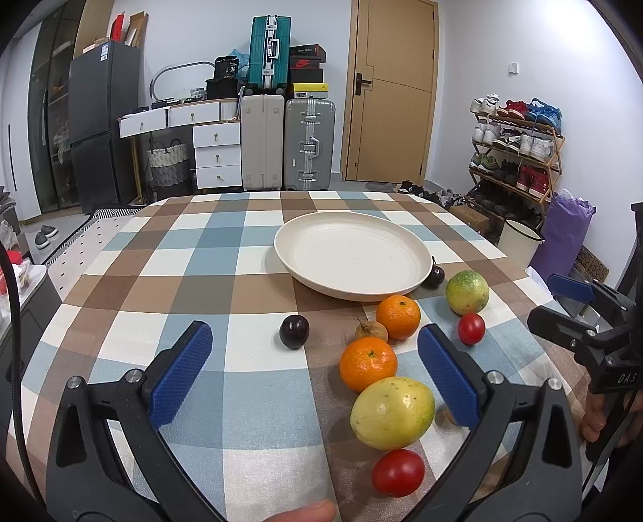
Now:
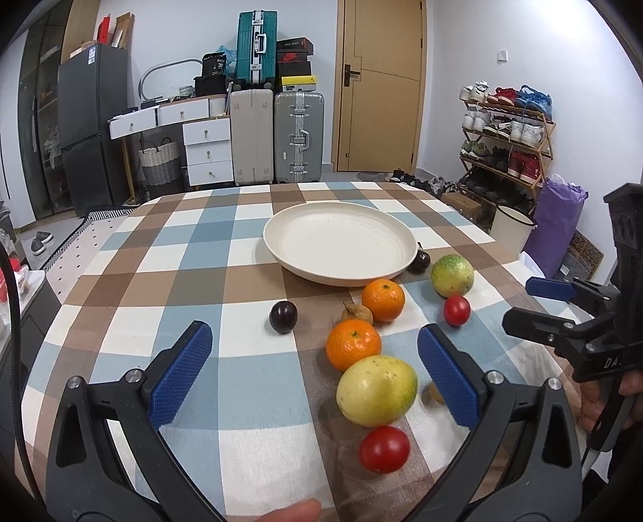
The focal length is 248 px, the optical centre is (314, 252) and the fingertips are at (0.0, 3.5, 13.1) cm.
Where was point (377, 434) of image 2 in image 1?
[391, 457]
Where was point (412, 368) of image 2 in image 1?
[429, 389]
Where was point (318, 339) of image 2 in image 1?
[331, 356]
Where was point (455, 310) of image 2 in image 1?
[470, 328]
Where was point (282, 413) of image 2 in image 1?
[291, 433]
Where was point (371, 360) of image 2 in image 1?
[390, 383]
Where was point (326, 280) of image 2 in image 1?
[339, 294]
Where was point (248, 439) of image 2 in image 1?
[254, 458]
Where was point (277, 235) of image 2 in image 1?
[288, 244]
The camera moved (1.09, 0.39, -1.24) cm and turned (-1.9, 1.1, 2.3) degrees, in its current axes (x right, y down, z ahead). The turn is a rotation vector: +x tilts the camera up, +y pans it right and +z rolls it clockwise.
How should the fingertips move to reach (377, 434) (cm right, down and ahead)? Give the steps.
Same point in image 1: (391, 457)
Lens distortion: too large to triangulate
Estimated depth ≈ 13.0 cm
Right of the camera ≈ 4.2 cm
Down from the camera ≈ 12.4 cm
Offset = (right, down, depth) - fingertips = (4.2, 12.4, 13.0) - (0.0, 3.5, 13.1) = (4.2, 8.9, -0.1) cm
Would closing now pinch that exact spot? no
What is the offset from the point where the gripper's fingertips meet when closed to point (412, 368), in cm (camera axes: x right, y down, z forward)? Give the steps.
Same point in image 1: (429, 389)
Lens distortion: too large to triangulate
Estimated depth ≈ 15.5 cm
Right of the camera ≈ 7.1 cm
Down from the camera ≈ 8.5 cm
Offset = (right, down, depth) - fingertips = (7.1, 8.5, 15.5) - (0.0, 3.5, 13.1) = (7.1, 5.0, 2.4) cm
Would closing now pinch that exact spot? no
